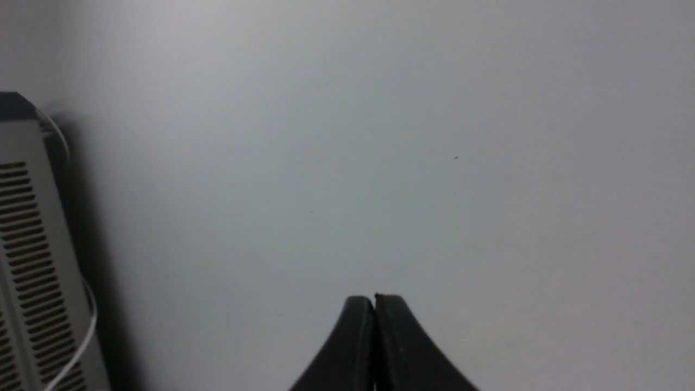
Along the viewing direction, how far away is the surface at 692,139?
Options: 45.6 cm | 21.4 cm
45.6 cm
